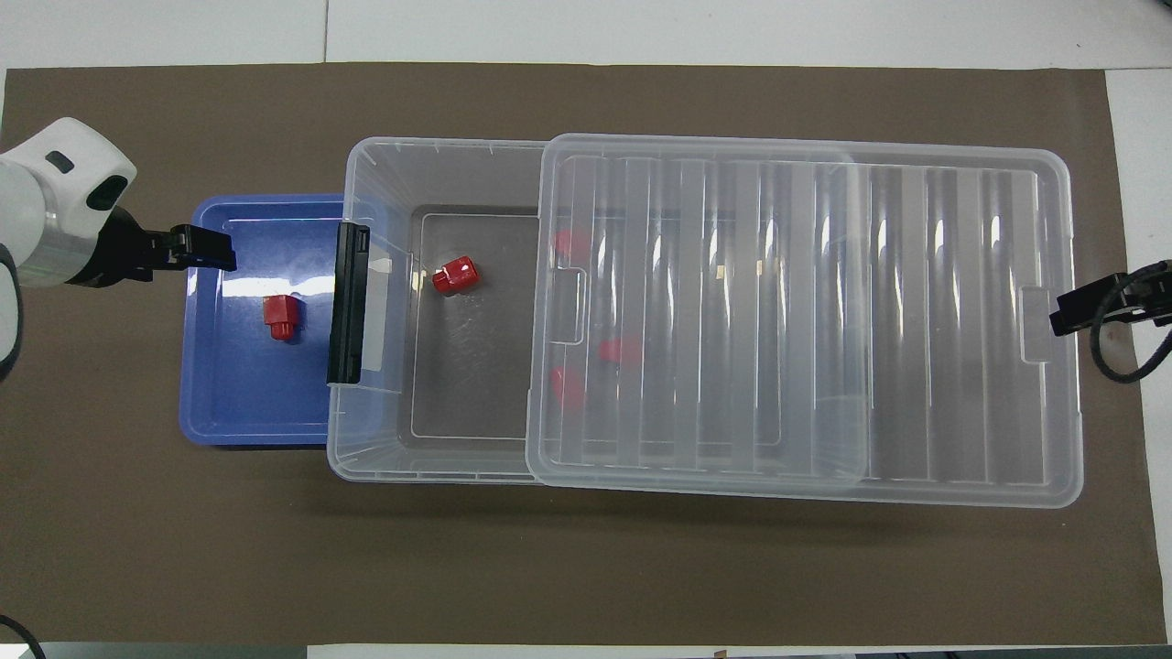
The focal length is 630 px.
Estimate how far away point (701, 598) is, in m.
0.82
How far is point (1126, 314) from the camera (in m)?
0.49
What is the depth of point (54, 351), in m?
0.85
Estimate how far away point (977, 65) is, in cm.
90.4
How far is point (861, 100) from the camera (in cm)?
89.0
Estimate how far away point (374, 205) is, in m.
0.84
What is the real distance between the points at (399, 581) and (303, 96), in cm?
68.3
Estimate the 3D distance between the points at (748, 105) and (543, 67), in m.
0.30
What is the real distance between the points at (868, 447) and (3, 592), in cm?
108.2
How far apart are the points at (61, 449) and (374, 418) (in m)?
0.43
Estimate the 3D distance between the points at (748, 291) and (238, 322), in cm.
67.1
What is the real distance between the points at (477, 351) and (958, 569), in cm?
69.4
